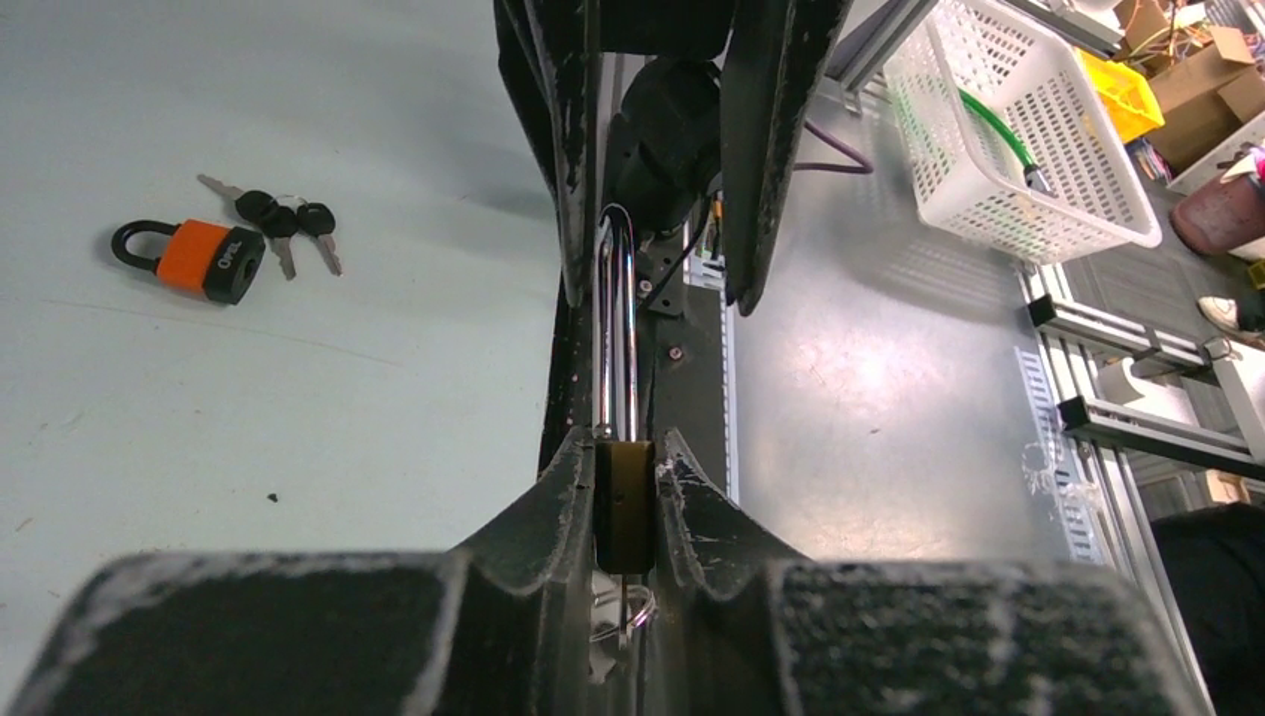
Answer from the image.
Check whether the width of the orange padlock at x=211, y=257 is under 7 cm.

yes

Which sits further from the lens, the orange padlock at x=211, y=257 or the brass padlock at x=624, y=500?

orange padlock

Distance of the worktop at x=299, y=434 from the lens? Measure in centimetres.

36.4

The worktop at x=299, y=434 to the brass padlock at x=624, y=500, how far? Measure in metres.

0.312

